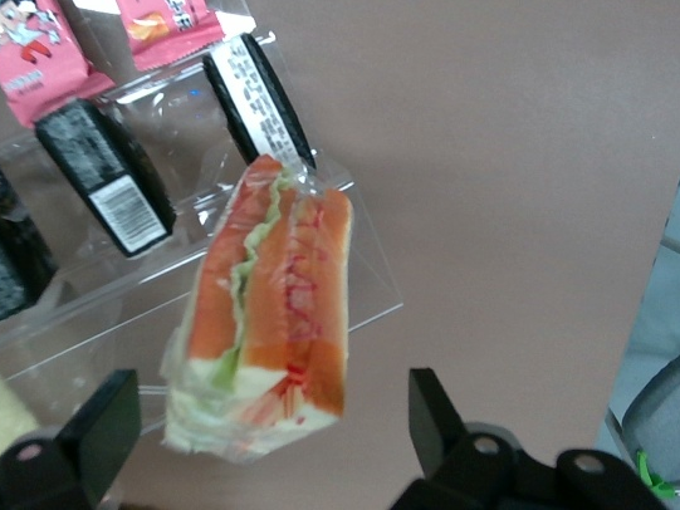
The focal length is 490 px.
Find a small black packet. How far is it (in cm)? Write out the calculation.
Location: (92, 146)
Endpoints: (63, 106), (162, 241)
Span in pixels = √((162 − 63)² + (241 − 106)²) = 167 px
Physical span ≈ 7.3 cm
Depth = focal length × physical span ÷ span in pixels = 490 × 7.3 ÷ 167 = 21.4 cm
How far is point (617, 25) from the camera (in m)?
0.40
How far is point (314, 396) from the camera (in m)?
0.13
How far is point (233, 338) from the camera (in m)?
0.13
